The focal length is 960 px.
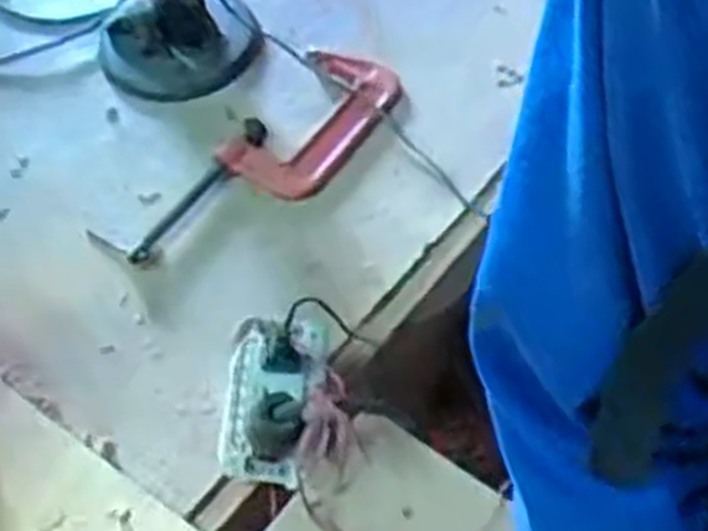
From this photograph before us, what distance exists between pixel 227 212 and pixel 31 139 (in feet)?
0.631

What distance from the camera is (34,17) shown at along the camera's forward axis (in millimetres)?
901

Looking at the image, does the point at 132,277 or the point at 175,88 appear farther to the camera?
the point at 175,88

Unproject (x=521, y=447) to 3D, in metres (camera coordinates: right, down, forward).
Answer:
(0.063, 0.068, 0.358)

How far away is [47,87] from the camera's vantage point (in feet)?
2.797

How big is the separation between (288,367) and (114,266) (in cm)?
18.9

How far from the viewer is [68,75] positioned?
2.771 ft

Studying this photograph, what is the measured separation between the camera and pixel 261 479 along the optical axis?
62.0 cm

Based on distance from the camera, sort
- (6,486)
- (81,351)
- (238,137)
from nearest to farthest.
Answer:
(6,486) < (81,351) < (238,137)

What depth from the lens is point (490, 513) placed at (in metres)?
0.595

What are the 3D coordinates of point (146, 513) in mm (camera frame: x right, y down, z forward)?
(-137, 164, 633)

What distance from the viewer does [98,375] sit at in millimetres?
701

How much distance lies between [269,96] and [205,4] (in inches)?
4.28

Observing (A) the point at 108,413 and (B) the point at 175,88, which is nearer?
(A) the point at 108,413

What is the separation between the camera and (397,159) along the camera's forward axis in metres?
0.792

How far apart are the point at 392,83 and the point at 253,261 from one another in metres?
0.212

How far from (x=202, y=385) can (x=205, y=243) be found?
11.9cm

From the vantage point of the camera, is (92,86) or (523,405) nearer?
(523,405)

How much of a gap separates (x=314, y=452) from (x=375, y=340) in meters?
0.122

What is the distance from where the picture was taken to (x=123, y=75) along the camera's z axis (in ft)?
2.726

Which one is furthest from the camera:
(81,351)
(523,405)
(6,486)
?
(81,351)

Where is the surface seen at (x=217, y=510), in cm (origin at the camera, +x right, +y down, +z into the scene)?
(-9.1, 16.4, 64.0)

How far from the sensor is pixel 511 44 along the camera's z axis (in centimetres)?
87.3
